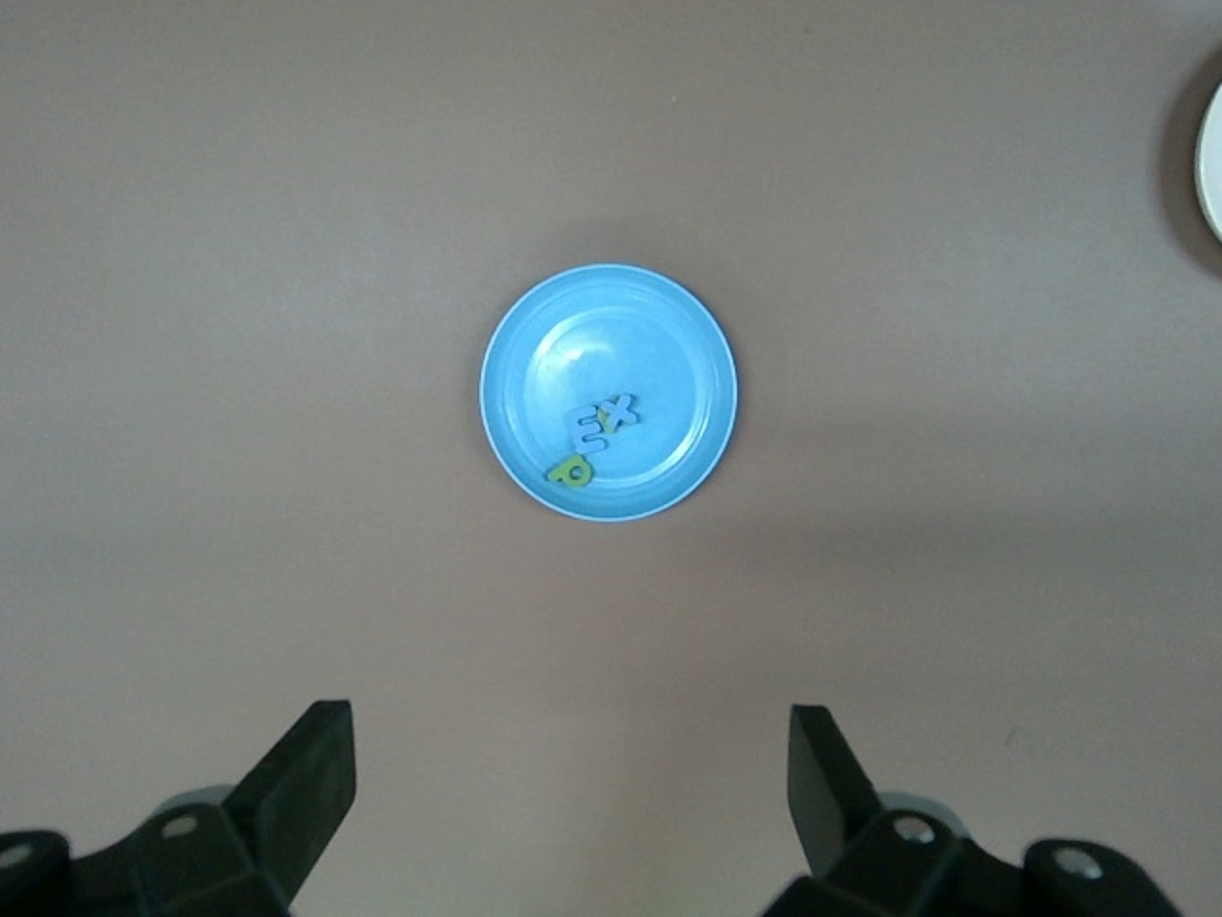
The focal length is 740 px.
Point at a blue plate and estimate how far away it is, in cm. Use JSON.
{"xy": [608, 383], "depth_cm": 59.4}
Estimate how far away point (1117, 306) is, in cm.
58.5
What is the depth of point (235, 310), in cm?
59.5
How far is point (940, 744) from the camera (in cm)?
64.0
